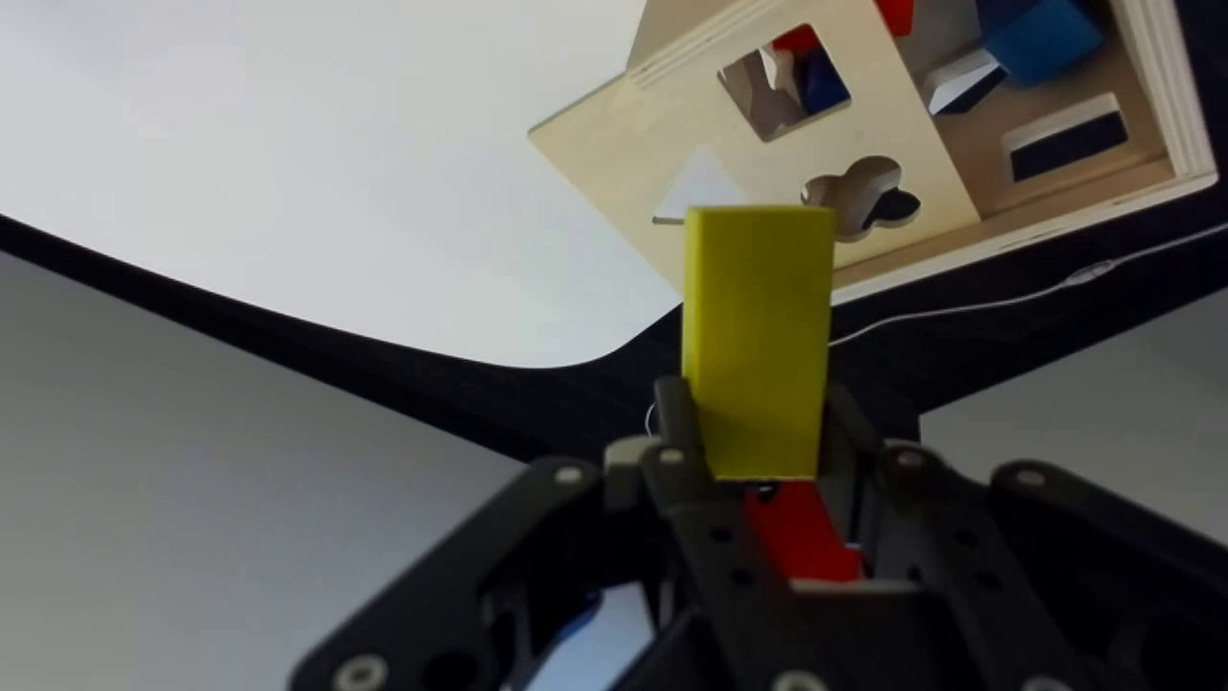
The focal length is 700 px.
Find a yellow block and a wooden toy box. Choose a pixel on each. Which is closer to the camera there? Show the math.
Yellow block: at (761, 248), depth ≈ 15.4 cm
Wooden toy box: at (663, 116), depth ≈ 26.2 cm
Depths: 15.4 < 26.2
Closer: yellow block
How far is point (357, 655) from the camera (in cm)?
8.2
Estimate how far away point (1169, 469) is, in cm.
123.7
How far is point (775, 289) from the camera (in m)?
0.15
